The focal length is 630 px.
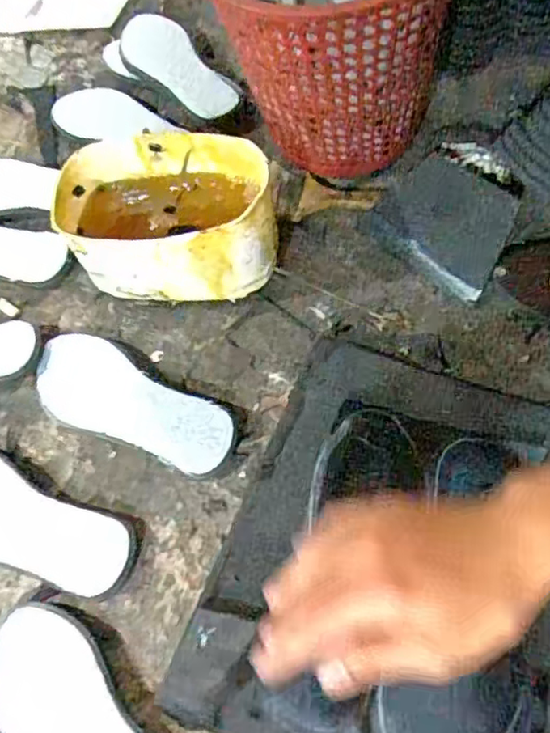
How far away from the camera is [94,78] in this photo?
0.83 m

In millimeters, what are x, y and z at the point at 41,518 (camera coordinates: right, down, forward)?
(-204, 131, 575)

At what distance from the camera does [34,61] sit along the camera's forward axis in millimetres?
875

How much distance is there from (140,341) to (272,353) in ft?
0.45

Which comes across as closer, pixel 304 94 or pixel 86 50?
pixel 304 94

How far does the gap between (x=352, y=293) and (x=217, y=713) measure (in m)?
0.39

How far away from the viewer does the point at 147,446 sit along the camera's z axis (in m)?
0.59

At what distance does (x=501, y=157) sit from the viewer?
25.74 inches

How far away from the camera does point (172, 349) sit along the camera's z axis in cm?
64.7

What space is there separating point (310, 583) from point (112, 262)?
34.8 cm

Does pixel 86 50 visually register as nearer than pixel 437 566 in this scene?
No

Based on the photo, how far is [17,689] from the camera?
0.54 metres

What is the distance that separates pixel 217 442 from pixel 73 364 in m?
0.17

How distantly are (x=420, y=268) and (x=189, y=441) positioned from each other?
287mm

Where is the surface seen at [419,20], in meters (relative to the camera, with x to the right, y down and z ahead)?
(0.127, -0.305, 0.524)

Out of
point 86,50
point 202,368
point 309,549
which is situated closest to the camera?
point 309,549

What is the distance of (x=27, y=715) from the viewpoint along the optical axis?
528 mm

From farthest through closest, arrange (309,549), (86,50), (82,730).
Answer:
(86,50), (82,730), (309,549)

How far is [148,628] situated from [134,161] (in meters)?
0.43

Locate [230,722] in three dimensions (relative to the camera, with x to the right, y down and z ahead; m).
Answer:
(-0.031, 0.255, 0.479)

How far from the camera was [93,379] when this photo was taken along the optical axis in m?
0.62

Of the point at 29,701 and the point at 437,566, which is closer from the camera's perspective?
the point at 437,566

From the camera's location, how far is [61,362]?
0.64 meters
